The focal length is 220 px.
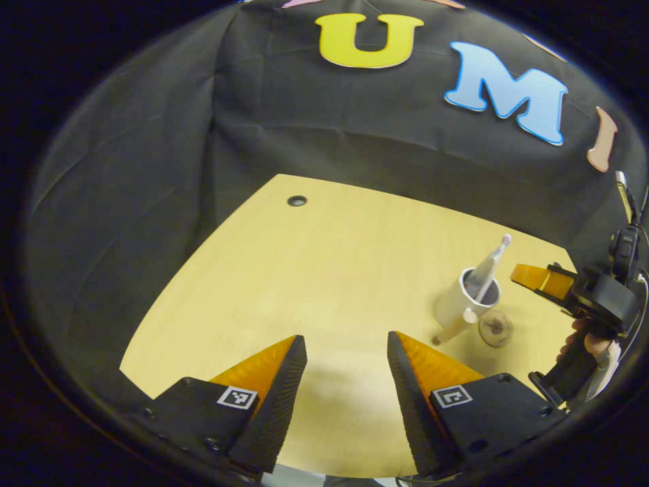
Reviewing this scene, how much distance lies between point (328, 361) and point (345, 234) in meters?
0.38

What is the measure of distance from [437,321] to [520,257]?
50.1 cm

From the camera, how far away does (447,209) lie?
72.4cm

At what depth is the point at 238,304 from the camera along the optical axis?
1.418ft

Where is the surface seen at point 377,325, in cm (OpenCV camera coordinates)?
(10.5, 19.0, 39.9)

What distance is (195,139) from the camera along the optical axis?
34.96 inches

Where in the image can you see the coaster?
(496, 328)

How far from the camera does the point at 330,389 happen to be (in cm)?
30.0

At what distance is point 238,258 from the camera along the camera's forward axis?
0.53 meters

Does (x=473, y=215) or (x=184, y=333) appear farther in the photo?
(x=473, y=215)

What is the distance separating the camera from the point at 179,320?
15.13 inches

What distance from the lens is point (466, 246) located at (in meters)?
0.57

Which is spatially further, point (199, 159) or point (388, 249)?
point (199, 159)

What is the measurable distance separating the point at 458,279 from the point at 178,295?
2.060ft

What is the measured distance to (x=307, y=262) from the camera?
20.69 inches

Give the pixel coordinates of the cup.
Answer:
(459,304)

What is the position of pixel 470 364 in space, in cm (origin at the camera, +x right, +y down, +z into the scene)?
(29.2, 28.8, 29.6)

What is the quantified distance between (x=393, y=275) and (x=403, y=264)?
52mm

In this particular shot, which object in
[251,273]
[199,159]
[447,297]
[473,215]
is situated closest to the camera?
[447,297]
